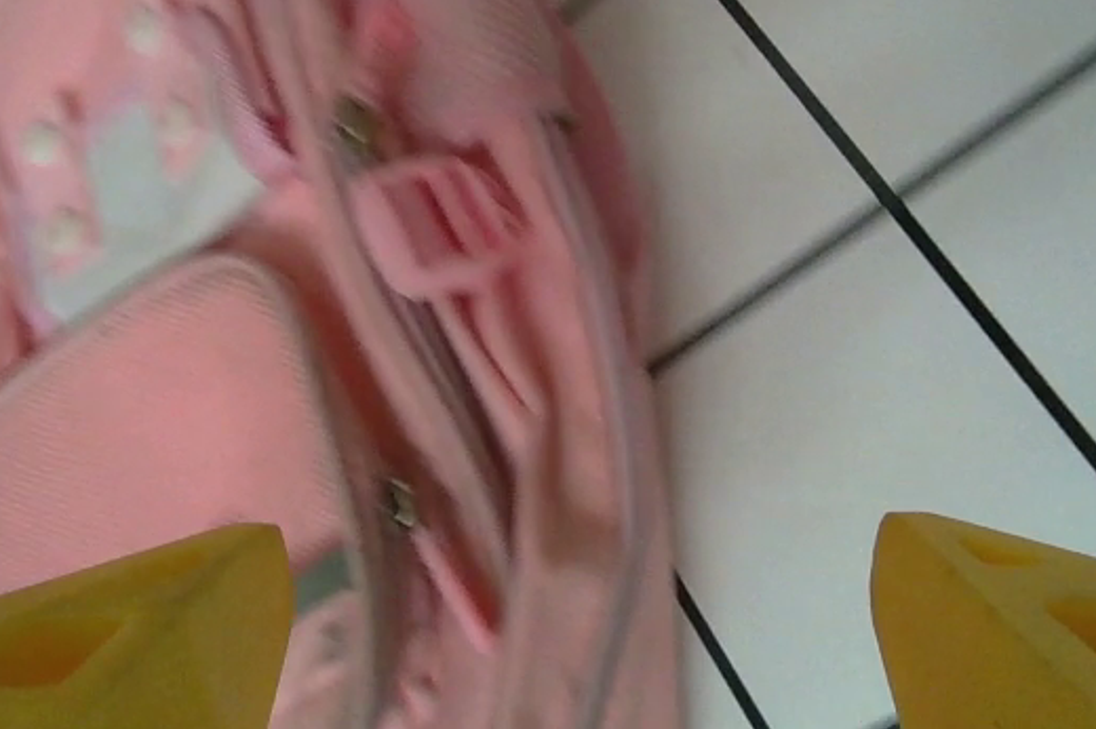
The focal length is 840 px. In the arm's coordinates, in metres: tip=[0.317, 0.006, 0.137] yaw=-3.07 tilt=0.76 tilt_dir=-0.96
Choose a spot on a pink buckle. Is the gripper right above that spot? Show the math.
Pink buckle: pixel (437, 213)
Where the gripper would land: (796, 472)
Gap right in the picture ≈ -0.070 m
Gap up in the picture ≈ 0.063 m
Picture right, in the arm's axes = (cos(yaw), sin(yaw)) = (cos(-3.07), sin(-3.07)) = (-0.997, -0.072)
Picture up, in the arm's axes = (-sin(yaw), cos(yaw)) = (0.072, -0.997)
Move = gap right × picture right + gap up × picture up = -0.070 × (-0.997, -0.072) + 0.063 × (0.072, -0.997) = (0.074, -0.058) m
Target = tip + move = (0.317, 0.006) + (0.074, -0.058) = (0.391, -0.052) m
Length of the move = √(0.074² + (-0.058)²) = 0.094 m
Lined up (within 0.02 m)? 0.094 ≥ 0.02, so no
